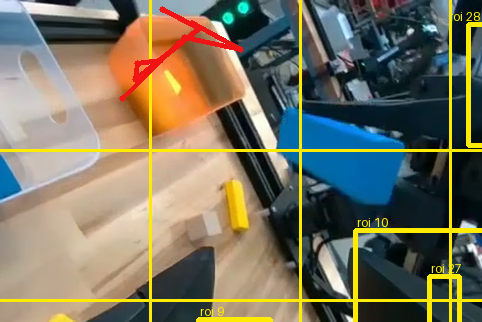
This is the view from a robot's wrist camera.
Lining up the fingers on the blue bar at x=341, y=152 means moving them 0.027 metres to the right and 0.023 metres up.
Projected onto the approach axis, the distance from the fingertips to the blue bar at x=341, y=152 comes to 0.058 metres.
